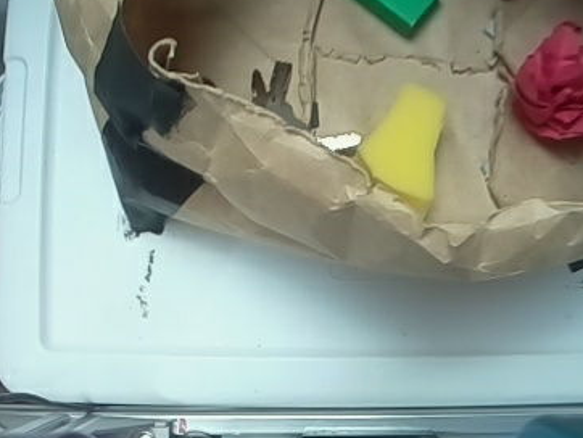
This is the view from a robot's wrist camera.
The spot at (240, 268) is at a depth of 28.2 centimetres.
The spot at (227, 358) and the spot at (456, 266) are 14.7 centimetres apart.
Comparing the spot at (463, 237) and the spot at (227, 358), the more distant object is the spot at (227, 358).
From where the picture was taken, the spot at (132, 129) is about 18.3 centimetres away.
